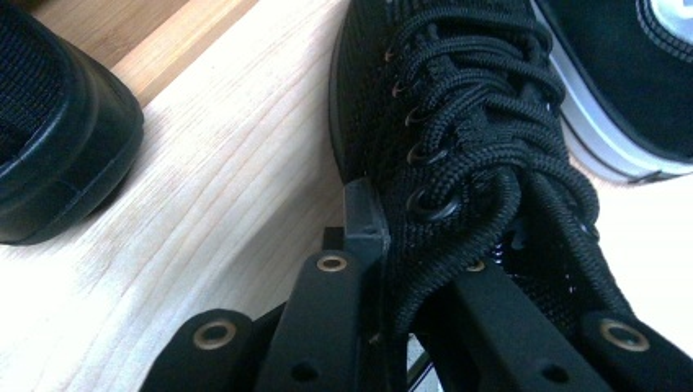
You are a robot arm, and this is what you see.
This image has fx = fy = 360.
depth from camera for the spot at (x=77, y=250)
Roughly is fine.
16 cm

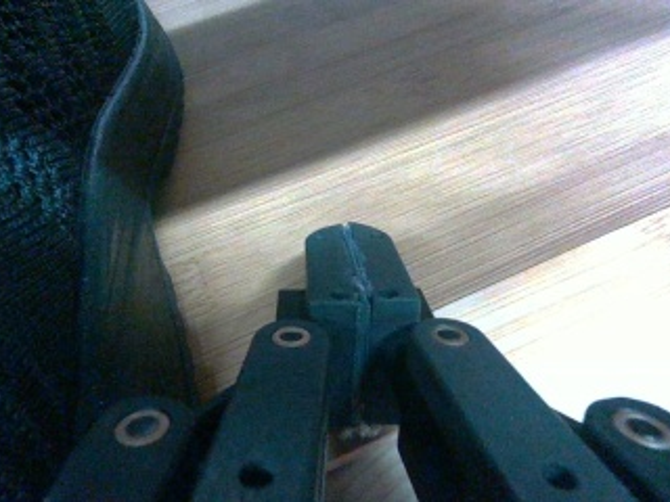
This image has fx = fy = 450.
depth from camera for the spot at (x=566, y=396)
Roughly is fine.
10 cm

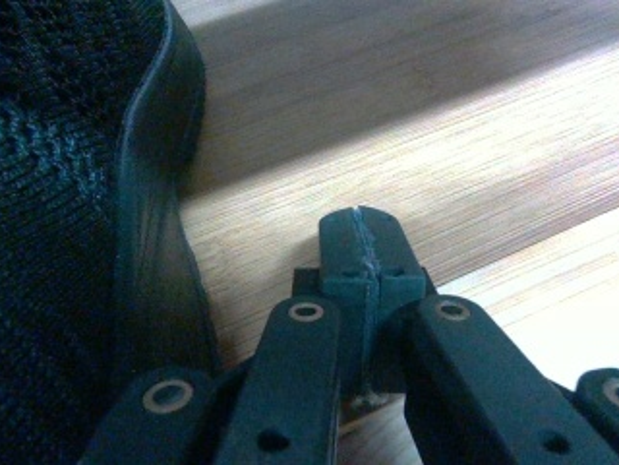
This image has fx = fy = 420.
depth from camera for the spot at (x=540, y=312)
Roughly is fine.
10 cm

